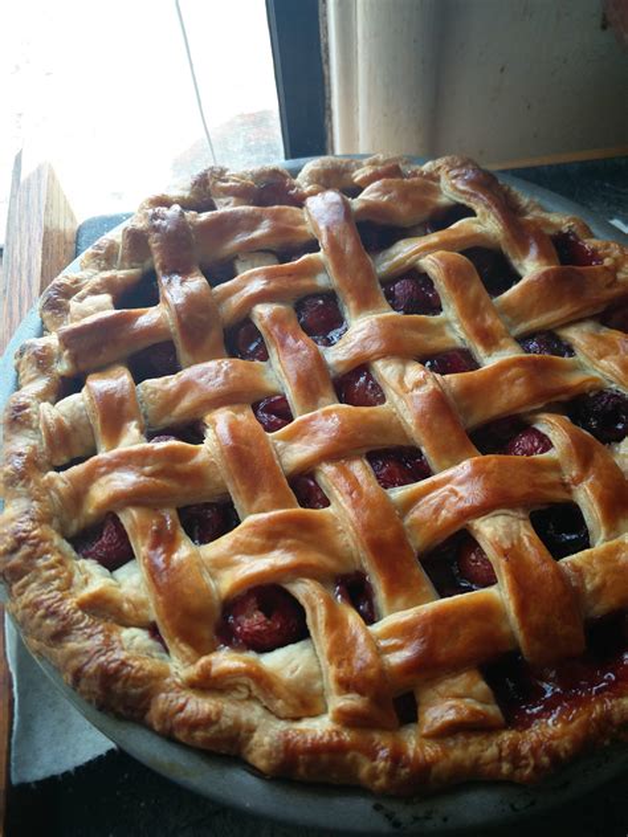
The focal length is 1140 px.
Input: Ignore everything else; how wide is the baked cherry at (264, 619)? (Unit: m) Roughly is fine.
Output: 0.02m
